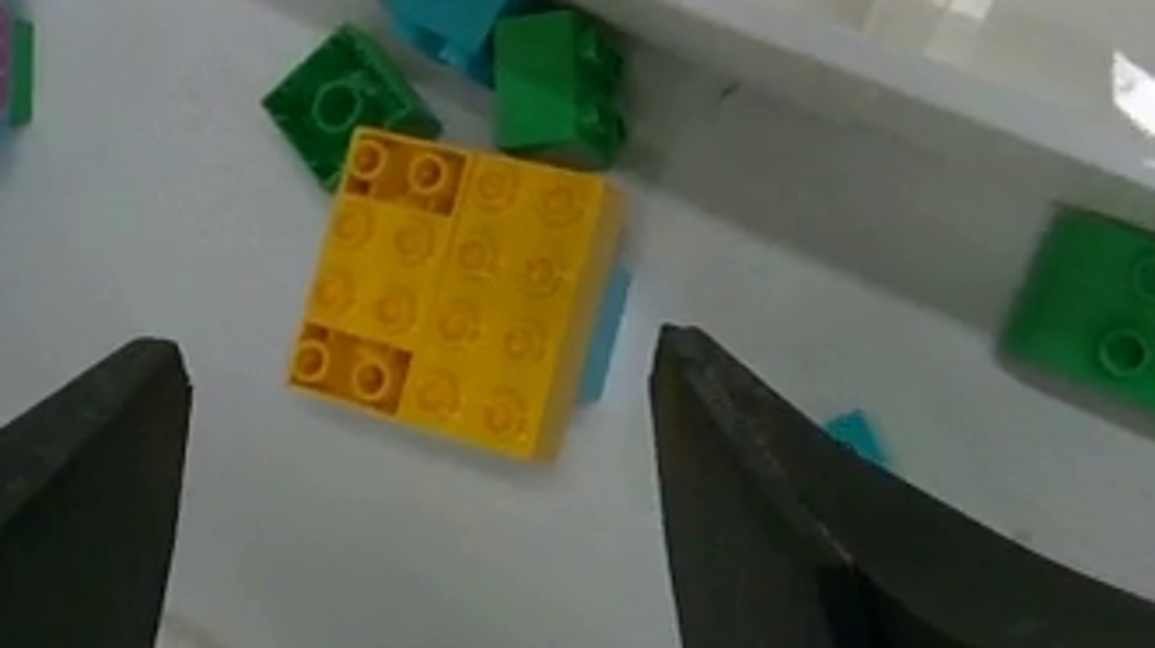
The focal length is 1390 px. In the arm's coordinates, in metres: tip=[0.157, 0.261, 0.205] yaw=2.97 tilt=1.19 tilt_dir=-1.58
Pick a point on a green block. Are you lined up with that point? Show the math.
Green block: at (1125, 313)
Going straight down, the gripper lands at: (753, 478)
Gap right in the image ≈ 0.081 m
Gap up in the image ≈ 0.027 m
Image right, in the arm's axes = (cos(yaw), sin(yaw)) = (cos(2.97), sin(2.97)) = (-0.985, 0.171)
Image up, in the arm's axes = (-sin(yaw), cos(yaw)) = (-0.171, -0.985)
Move = gap right × image right + gap up × image up = 0.081 × (-0.985, 0.171) + 0.027 × (-0.171, -0.985) = (-0.084, -0.013) m
Goal = tip + move = (0.157, 0.261) + (-0.084, -0.013) = (0.073, 0.248) m
Length of the move = √((-0.084)² + (-0.013)²) = 0.085 m
Lined up (within 0.02 m)? 0.085 ≥ 0.02, so no
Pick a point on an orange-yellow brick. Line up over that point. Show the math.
Orange-yellow brick: at (463, 264)
Going straight down, the gripper lands at: (753, 478)
Gap right in the image ≈ -0.053 m
Gap up in the image ≈ 0.046 m
Image right, in the arm's axes = (cos(yaw), sin(yaw)) = (cos(2.97), sin(2.97)) = (-0.985, 0.171)
Image up, in the arm's axes = (-sin(yaw), cos(yaw)) = (-0.171, -0.985)
Move = gap right × image right + gap up × image up = -0.053 × (-0.985, 0.171) + 0.046 × (-0.171, -0.985) = (0.044, -0.054) m
Goal = tip + move = (0.157, 0.261) + (0.044, -0.054) = (0.201, 0.207) m
Length of the move = √(0.044² + (-0.054)²) = 0.070 m
Already lined up (within 0.02 m)? 0.070 ≥ 0.02, so no
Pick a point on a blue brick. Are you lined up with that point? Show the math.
Blue brick: at (446, 1)
Going straight down, the gripper lands at: (753, 478)
Gap right in the image ≈ -0.058 m
Gap up in the image ≈ 0.112 m
Image right, in the arm's axes = (cos(yaw), sin(yaw)) = (cos(2.97), sin(2.97)) = (-0.985, 0.171)
Image up, in the arm's axes = (-sin(yaw), cos(yaw)) = (-0.171, -0.985)
Move = gap right × image right + gap up × image up = -0.058 × (-0.985, 0.171) + 0.112 × (-0.171, -0.985) = (0.038, -0.120) m
Goal = tip + move = (0.157, 0.261) + (0.038, -0.120) = (0.195, 0.141) m
Length of the move = √(0.038² + (-0.120)²) = 0.126 m
Lined up (within 0.02 m)? 0.126 ≥ 0.02, so no
